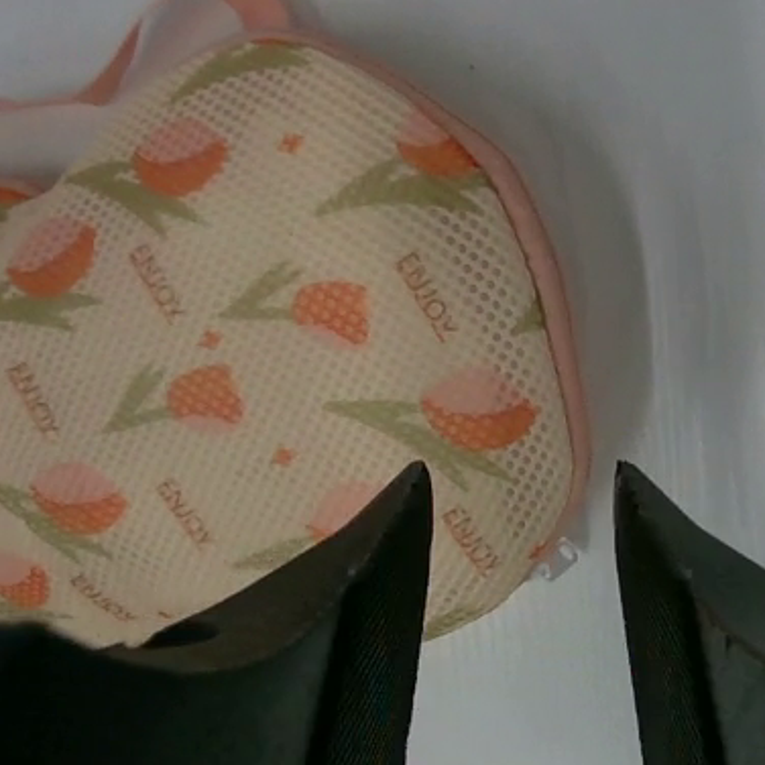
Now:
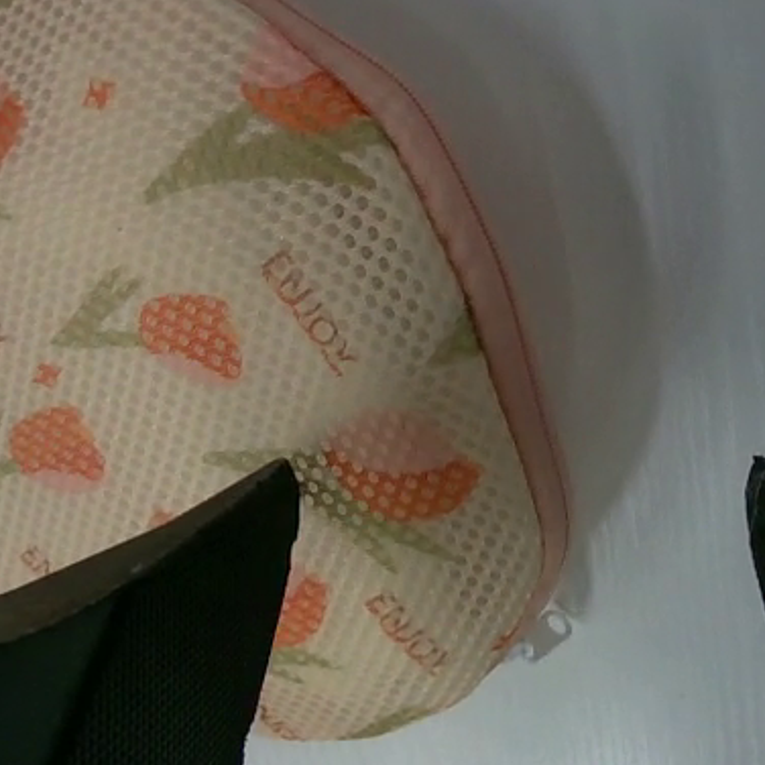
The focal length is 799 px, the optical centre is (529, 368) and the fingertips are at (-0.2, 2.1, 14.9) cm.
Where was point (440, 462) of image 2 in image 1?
[510, 405]
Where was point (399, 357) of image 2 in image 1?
[489, 328]
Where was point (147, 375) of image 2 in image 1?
[291, 341]
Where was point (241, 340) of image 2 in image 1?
[370, 316]
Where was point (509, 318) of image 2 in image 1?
[562, 306]
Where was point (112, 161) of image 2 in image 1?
[294, 188]
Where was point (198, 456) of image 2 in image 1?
[319, 404]
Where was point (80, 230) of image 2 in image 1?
[259, 234]
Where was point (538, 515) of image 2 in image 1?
[572, 447]
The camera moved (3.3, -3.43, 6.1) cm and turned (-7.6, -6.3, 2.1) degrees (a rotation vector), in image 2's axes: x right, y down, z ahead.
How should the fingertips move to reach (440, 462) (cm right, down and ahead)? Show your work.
Match in image 1: (510, 405)
Lens distortion: small
With the camera's turn undone = (510, 405) rotated by (7.6, 6.3, -2.1) degrees = (598, 298)
Disparity in y = 298 - 462 = -164 px
Pixels from centre = 298 - 368 = -70 px
Depth = (focal length · move down - pixels from centre · move ahead) / disparity = (799 · (-3.43) - (-70) · 6.1) / (-164) = (-2740.57 - (-427)) / (-164) = -2313.57 / (-164) = 14.1 cm
Right of the camera = (x - centre x) · depth / focal length = (440 - 529) · 14.1 / 799 = -1.6 cm
Down from the camera = (y - centre y) · depth / focal length = (462 - 368) · 14.1 / 799 = 1.7 cm
Offset = (right, down, depth) - fingertips = (-1.6, 1.7, 14.1) - (-0.2, 2.1, 14.9) = (-1.4, -0.4, -0.8) cm
Between the fingers? yes
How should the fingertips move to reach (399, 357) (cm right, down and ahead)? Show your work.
Match in image 1: (489, 328)
Lens distortion: small
With the camera's turn undone = (489, 328) rotated by (7.6, 6.3, -2.1) degrees = (574, 220)
Disparity in x = 574 - 399 = 175 px
Pixels from centre = 574 - 529 = 45 px
Depth = (focal length · move right - pixels from centre · move ahead) / disparity = (799 · 3.3 - 45 · 6.1) / 175 = (2636.7 - 274.5) / 175 = 2362.2 / 175 = 13.5 cm
Right of the camera = (x - centre x) · depth / focal length = (399 - 529) · 13.5 / 799 = -2.2 cm
Down from the camera = (y - centre y) · depth / focal length = (357 - 368) · 13.5 / 799 = -0.2 cm
Offset = (right, down, depth) - fingertips = (-2.2, -0.2, 13.5) - (-0.2, 2.1, 14.9) = (-2.0, -2.3, -1.4) cm
Between the fingers? no
